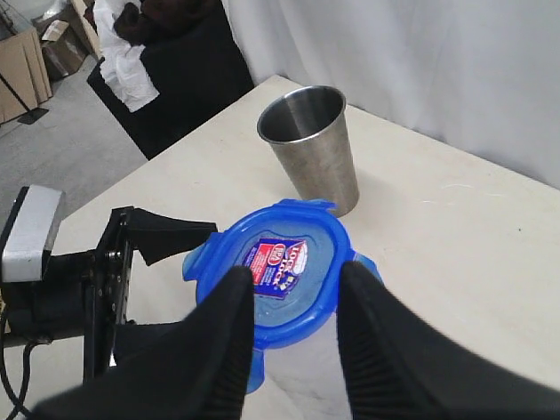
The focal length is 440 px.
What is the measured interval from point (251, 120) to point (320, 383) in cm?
43.3

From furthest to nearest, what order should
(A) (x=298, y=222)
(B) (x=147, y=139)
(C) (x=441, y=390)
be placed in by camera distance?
(B) (x=147, y=139) > (A) (x=298, y=222) > (C) (x=441, y=390)

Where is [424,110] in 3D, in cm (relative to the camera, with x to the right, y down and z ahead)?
(16.7, -11.5, 50.4)

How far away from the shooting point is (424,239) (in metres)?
0.430

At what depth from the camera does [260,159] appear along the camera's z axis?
0.608 m

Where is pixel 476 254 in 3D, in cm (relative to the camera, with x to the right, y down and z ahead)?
(17.7, 4.0, 40.0)

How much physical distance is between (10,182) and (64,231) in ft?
8.115

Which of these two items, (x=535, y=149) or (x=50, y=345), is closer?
(x=535, y=149)

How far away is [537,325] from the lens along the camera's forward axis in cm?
34.3

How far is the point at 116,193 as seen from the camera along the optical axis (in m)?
0.674

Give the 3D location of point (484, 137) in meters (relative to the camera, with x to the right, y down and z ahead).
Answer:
(0.213, -0.076, 0.457)

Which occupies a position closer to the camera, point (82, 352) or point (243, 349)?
point (243, 349)

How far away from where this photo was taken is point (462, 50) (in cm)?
40.6

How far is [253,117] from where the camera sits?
69.3 centimetres

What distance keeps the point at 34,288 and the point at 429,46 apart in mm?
400

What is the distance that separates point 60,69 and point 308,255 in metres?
4.473

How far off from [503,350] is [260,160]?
37.4cm

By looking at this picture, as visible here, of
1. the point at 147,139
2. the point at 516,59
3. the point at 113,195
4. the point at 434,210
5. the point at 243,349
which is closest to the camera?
the point at 243,349

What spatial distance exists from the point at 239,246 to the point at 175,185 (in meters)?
0.412

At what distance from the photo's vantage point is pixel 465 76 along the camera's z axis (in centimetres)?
42.4

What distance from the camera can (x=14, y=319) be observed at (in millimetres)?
259

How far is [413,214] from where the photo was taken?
0.455 m

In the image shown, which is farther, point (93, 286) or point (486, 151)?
point (486, 151)
